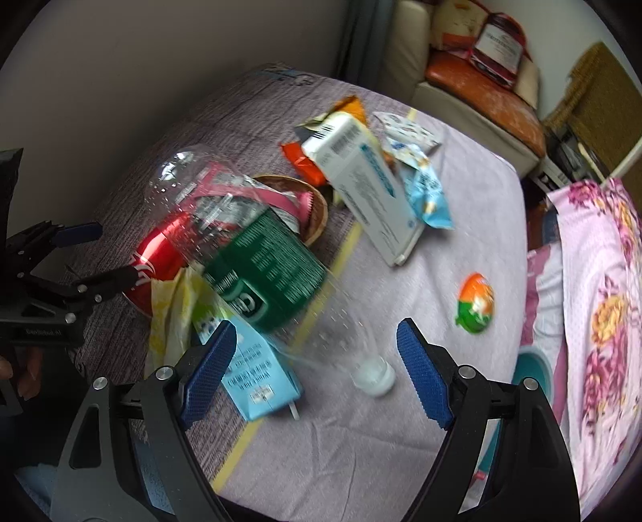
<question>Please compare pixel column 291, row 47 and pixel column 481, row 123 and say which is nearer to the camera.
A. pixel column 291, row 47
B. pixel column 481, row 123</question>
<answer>A</answer>
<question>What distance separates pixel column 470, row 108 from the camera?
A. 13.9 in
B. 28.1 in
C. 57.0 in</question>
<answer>B</answer>
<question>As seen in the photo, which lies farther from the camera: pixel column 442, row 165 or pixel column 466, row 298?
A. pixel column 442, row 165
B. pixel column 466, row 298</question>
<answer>A</answer>
